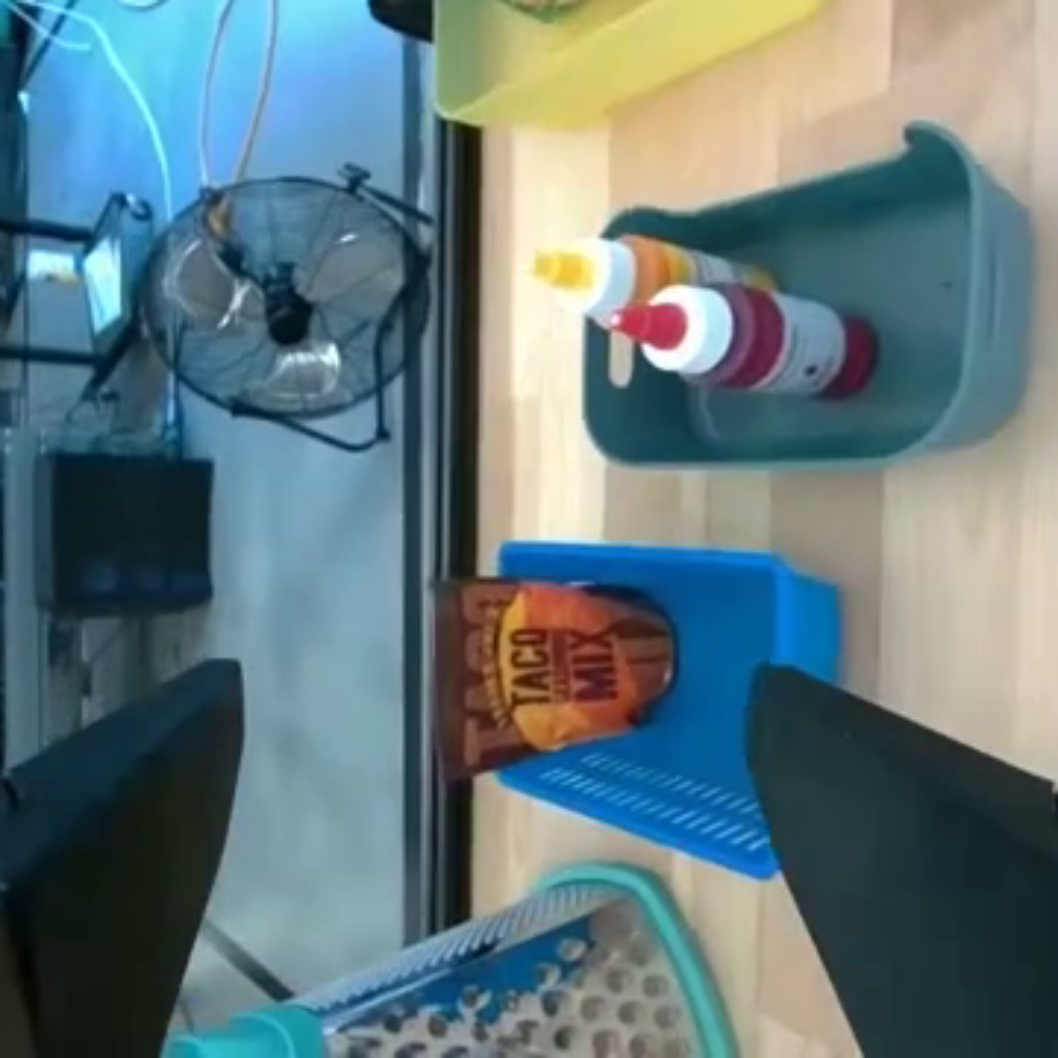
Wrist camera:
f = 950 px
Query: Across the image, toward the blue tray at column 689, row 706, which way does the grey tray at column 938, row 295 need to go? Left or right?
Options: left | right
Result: left
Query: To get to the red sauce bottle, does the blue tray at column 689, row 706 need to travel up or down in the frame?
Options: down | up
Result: up
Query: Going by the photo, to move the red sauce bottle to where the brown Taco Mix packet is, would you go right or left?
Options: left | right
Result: left
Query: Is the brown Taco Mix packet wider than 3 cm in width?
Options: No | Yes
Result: Yes
